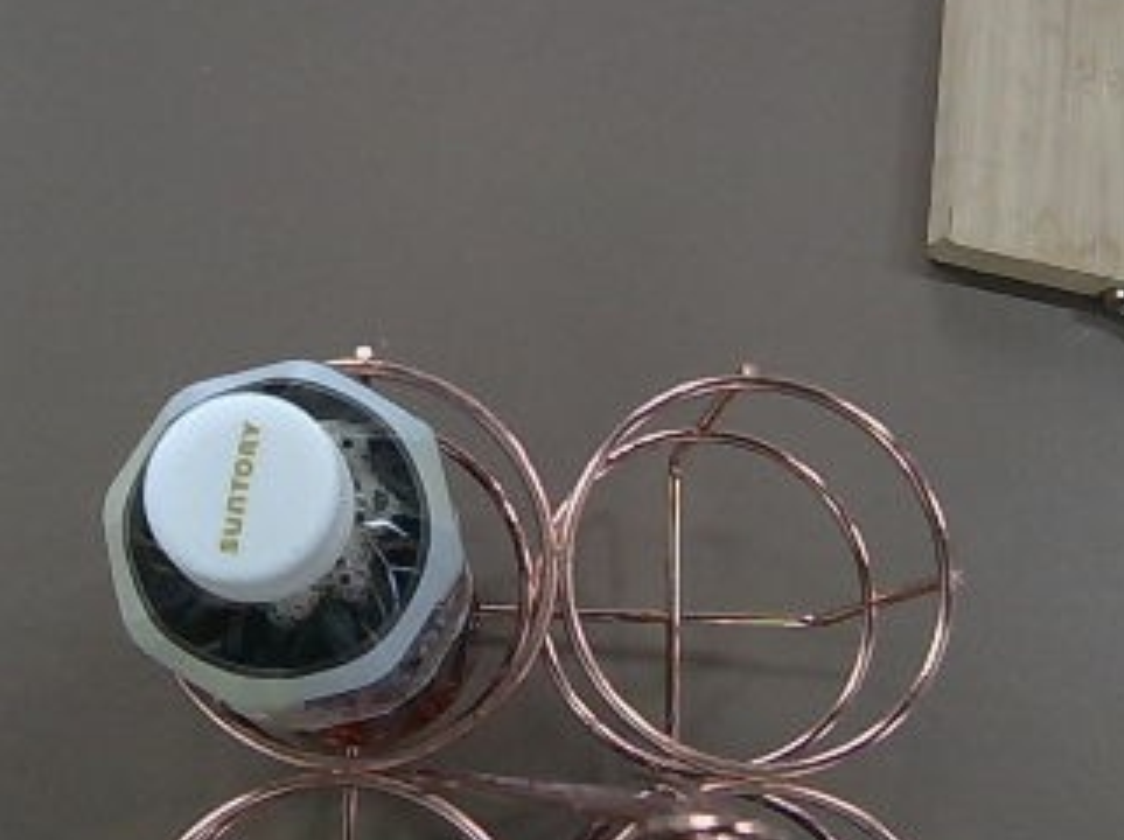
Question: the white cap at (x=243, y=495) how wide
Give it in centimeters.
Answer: 3.3 centimeters, roughly.

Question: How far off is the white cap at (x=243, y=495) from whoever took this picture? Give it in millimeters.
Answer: Maybe 273 millimeters.

